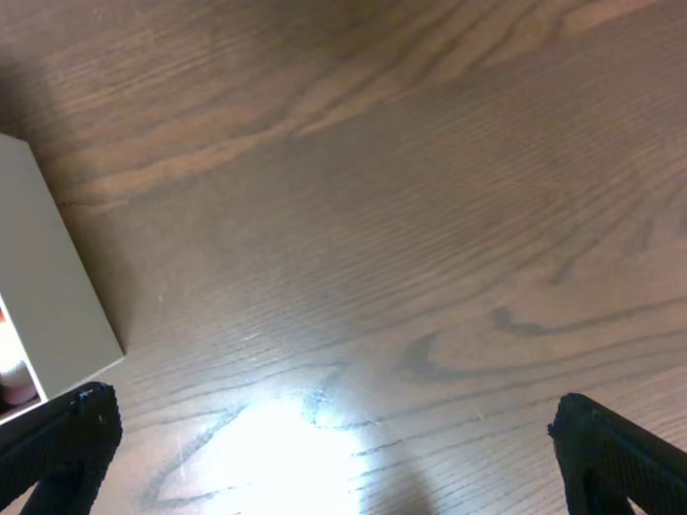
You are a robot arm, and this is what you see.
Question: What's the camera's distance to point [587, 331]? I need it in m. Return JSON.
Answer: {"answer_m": 0.371}

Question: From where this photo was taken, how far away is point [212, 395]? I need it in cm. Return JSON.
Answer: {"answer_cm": 36.1}

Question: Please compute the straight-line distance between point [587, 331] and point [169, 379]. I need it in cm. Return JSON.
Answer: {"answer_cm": 33.1}

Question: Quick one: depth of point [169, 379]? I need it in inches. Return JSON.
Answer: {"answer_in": 14.2}

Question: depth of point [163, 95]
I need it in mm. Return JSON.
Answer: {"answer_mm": 354}

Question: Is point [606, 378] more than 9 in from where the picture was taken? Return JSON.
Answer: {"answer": true}

